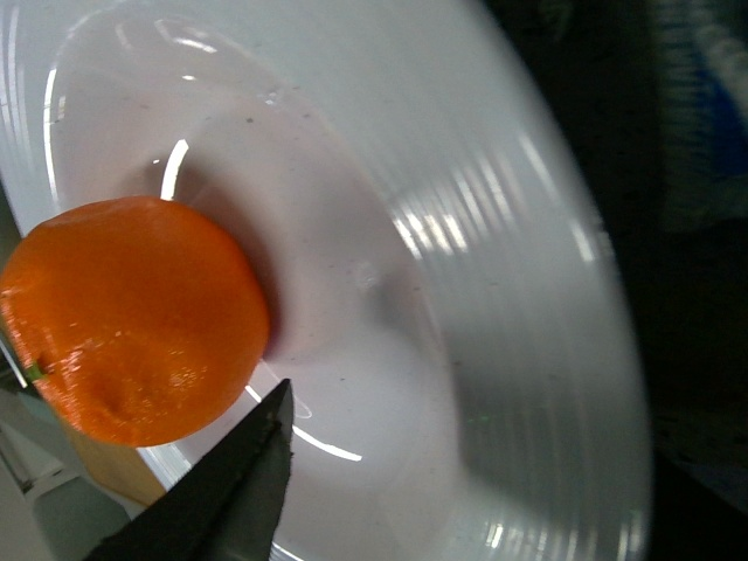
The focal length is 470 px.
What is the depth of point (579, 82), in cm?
7.1
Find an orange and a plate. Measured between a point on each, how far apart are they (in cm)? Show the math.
Orange: at (134, 317), depth ≈ 11.5 cm
Plate: at (491, 292), depth ≈ 6.9 cm
Difference across the image ≈ 7.7 cm
Depth difference = 11.5 − 6.9 = 4.6 cm
Distance = √(difference across the image² + depth difference²) = √(7.7² + 4.6²) = 9.0 cm
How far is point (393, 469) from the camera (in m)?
0.13
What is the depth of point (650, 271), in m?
0.08
